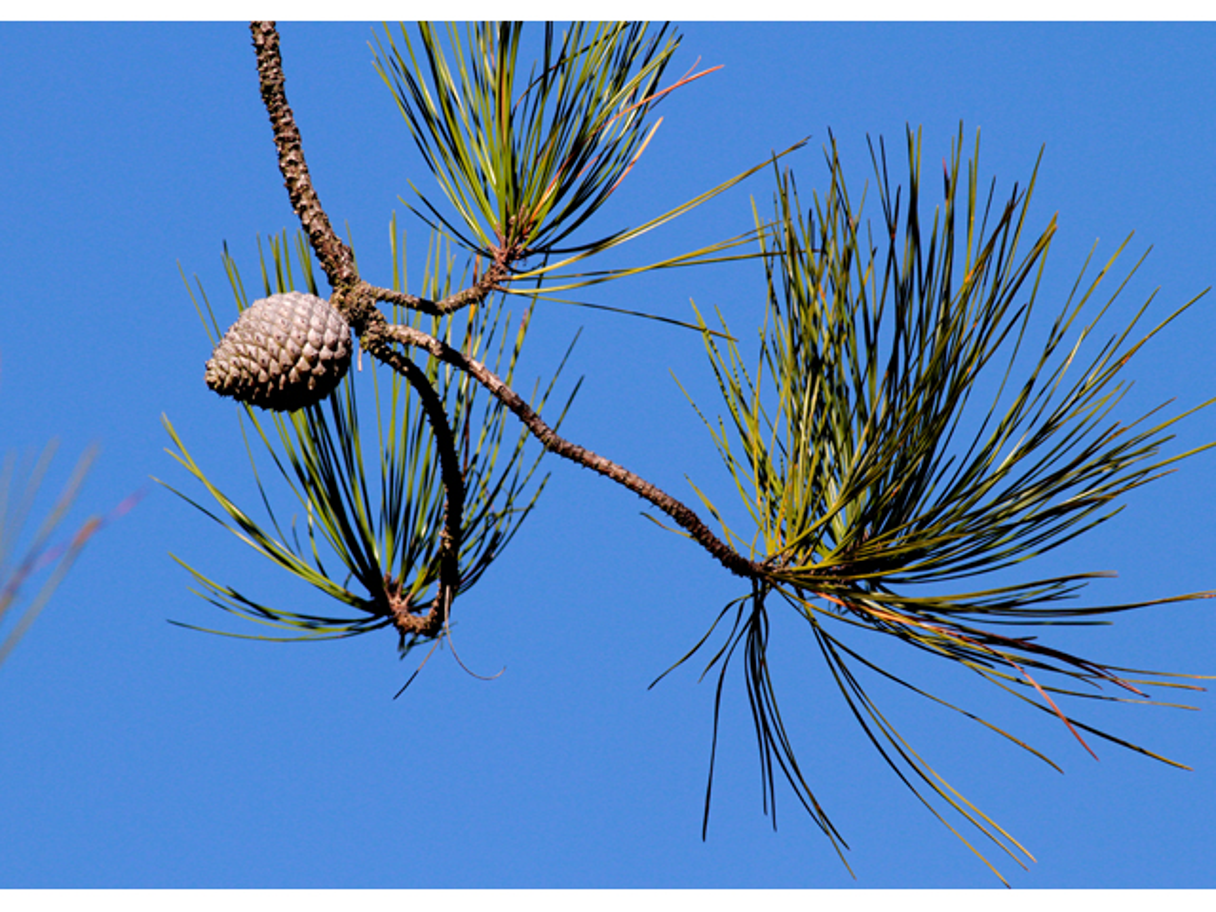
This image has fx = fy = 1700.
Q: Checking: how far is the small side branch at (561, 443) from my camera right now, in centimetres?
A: Its depth is about 92.9 centimetres.
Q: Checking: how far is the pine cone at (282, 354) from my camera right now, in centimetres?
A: Its depth is about 88.8 centimetres.
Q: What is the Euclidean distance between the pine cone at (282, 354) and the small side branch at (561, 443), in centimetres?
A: Straight line: 15.7 centimetres.
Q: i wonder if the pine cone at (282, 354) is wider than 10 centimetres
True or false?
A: false
